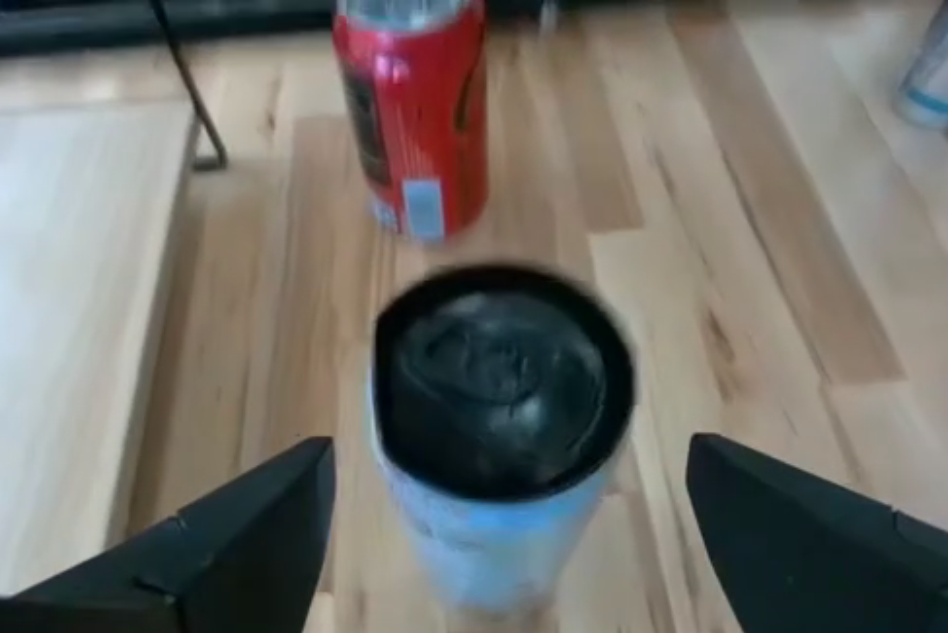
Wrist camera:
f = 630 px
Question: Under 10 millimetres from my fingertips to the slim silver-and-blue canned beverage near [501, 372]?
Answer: No

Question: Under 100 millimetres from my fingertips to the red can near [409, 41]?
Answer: No

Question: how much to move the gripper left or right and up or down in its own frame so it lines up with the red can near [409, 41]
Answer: Left by 30 millimetres / up by 87 millimetres

